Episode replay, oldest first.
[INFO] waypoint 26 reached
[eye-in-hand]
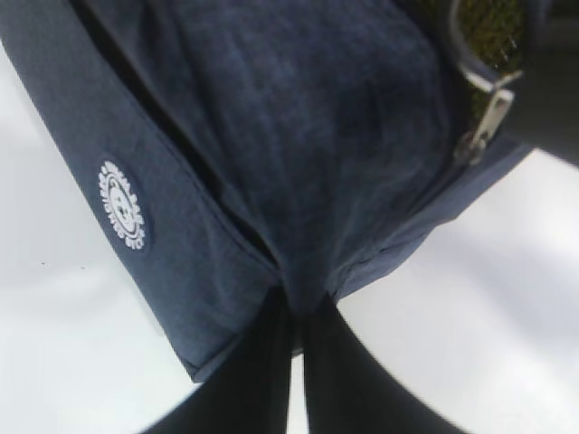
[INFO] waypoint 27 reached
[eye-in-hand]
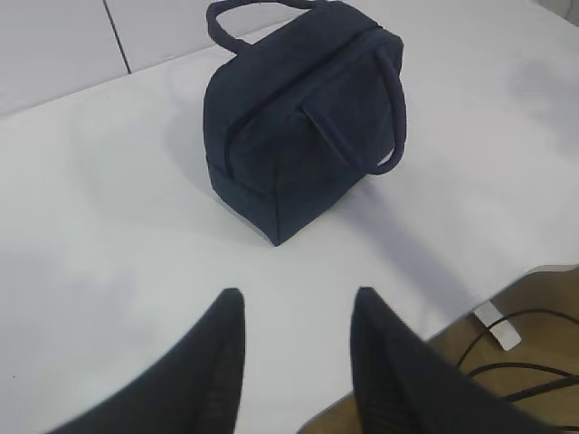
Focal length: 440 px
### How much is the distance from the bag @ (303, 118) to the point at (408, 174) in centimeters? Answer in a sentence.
The distance from the bag @ (303, 118) to the point at (408, 174) is 23.2 cm.

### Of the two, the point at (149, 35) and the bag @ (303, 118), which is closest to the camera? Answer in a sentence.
Weighing the point at (149, 35) against the bag @ (303, 118) for camera distance, the nearer is the bag @ (303, 118).

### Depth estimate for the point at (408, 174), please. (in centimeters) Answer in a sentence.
The range from the camera to the point at (408, 174) is 57.0 cm.

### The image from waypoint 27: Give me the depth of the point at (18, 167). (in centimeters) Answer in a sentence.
From the look of it, the point at (18, 167) is 56.8 cm from the camera.

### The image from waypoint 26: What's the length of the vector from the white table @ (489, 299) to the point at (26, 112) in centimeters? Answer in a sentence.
A string stretched from the white table @ (489, 299) to the point at (26, 112) would measure 28.8 cm.

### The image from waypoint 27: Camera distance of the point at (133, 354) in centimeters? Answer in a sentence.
In camera coordinates, the point at (133, 354) has a depth of 43.7 cm.

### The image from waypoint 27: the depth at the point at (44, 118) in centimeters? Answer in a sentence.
Along the camera's viewing axis, the point at (44, 118) is 61.8 cm out.

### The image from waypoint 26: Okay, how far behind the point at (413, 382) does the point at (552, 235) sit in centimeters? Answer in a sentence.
The extra depth of the point at (552, 235) over the point at (413, 382) is 3.7 cm.

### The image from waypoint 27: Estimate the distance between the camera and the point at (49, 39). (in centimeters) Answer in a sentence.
The distance between the lens and the point at (49, 39) is 61.8 cm.

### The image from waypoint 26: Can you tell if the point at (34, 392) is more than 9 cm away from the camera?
yes

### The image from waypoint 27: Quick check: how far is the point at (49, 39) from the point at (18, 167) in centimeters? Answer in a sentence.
Measured point to point, the point at (49, 39) and the point at (18, 167) are 18.8 cm apart.

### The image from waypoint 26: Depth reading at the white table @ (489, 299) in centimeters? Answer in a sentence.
The depth of the white table @ (489, 299) is 26.4 cm.

